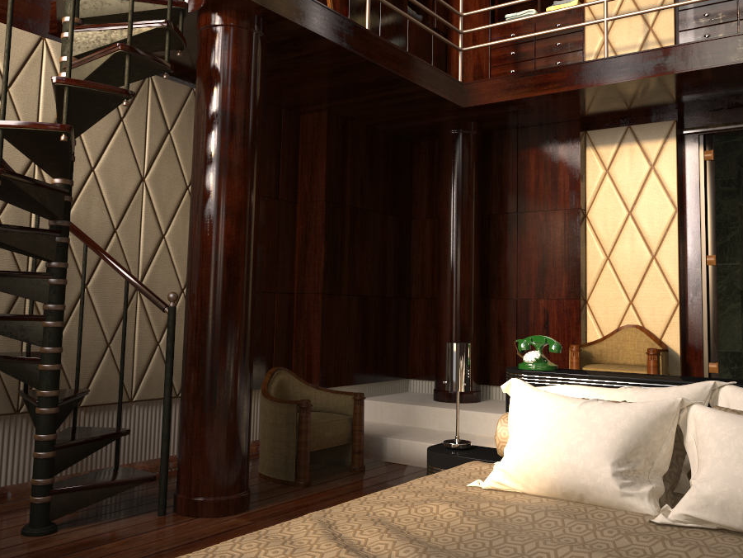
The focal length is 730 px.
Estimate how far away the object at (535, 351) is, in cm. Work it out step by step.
Endpoints: (516, 350), (562, 350)
Real size: about 17.9 cm
Size in the image = 562 - 516 = 46 px
Depth = focal length * real size / size in the image = 730 * 17.9 / 46 = 284.1 cm
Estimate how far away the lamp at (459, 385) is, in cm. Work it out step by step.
Endpoints: (457, 342), (456, 450)
Real size: about 40.9 cm
Size in the image = sqrt((457 - 456)^2 + (450 - 342)^2) = 108 px
Depth = focal length * real size / size in the image = 730 * 40.9 / 108 = 276.5 cm
